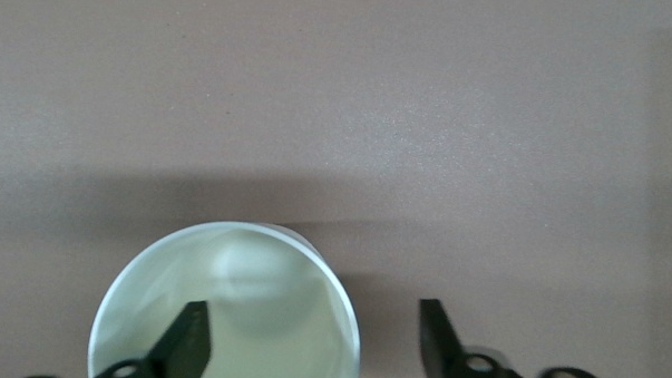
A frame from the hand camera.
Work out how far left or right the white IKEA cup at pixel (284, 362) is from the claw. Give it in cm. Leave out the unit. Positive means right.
-1.3
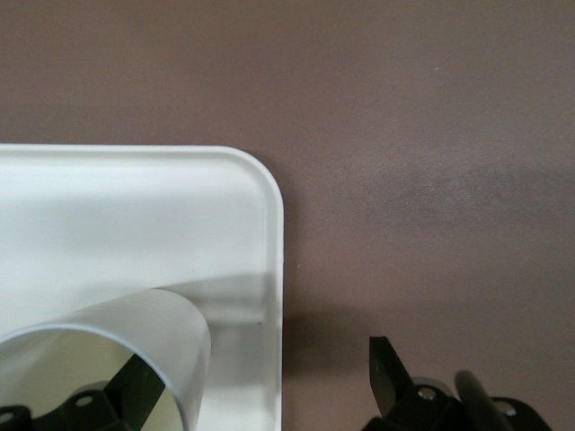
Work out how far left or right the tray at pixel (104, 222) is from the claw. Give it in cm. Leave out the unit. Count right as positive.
-8.8
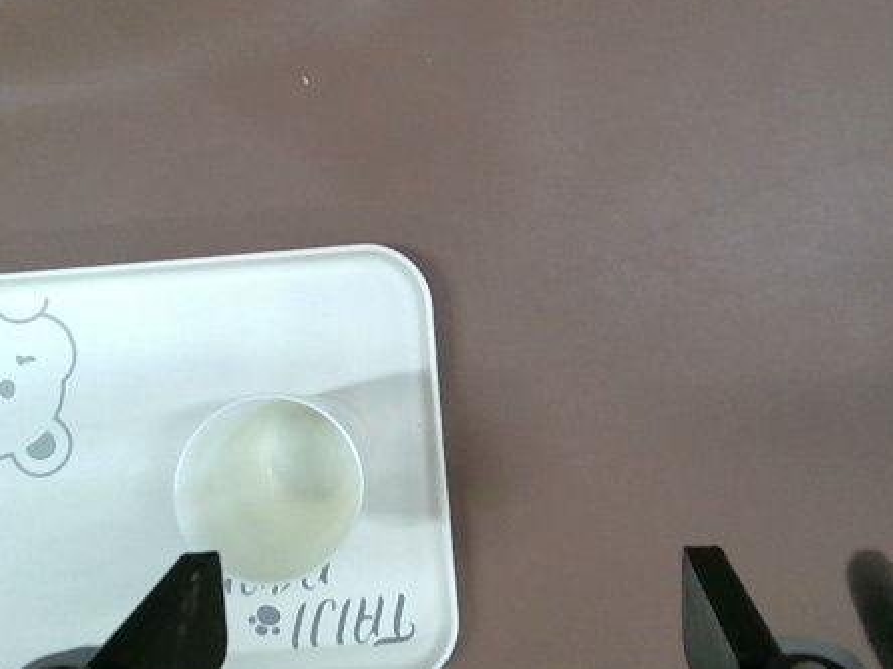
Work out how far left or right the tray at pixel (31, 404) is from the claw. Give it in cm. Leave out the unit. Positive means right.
-23.0
